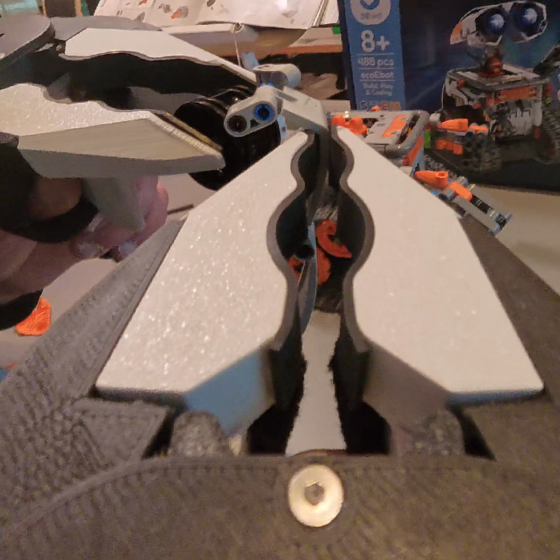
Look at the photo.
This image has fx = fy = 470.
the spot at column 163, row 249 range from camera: 90 mm.
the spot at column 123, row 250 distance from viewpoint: 255 mm.
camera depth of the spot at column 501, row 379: 67 mm.
